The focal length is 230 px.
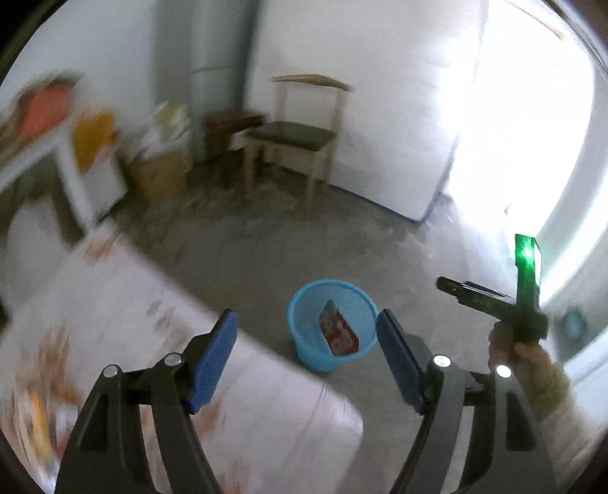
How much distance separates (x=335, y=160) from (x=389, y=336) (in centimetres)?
146.4

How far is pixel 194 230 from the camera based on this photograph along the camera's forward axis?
1058 mm

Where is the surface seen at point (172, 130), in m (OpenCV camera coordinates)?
(-0.888, -0.855, 1.236)

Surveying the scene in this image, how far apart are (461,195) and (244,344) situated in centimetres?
241.2

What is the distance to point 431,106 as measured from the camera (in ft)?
3.115

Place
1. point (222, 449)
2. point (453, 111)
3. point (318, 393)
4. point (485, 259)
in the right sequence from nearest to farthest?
point (222, 449)
point (318, 393)
point (453, 111)
point (485, 259)

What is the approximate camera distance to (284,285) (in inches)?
35.76

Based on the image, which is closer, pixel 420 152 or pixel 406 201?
pixel 420 152

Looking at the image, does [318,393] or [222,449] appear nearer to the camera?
[222,449]

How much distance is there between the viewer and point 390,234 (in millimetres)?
1239

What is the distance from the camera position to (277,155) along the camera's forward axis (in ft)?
4.785

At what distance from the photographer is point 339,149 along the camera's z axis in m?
1.345

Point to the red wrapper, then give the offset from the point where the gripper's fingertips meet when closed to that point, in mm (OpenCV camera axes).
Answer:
[338, 332], offset (100, 183, 523)

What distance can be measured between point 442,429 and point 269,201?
1326 millimetres

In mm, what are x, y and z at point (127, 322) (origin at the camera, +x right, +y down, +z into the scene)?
(-239, 88, 243)

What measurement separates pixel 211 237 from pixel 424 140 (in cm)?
125.4

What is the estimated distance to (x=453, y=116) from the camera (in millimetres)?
919

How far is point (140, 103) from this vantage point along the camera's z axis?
123.0 centimetres
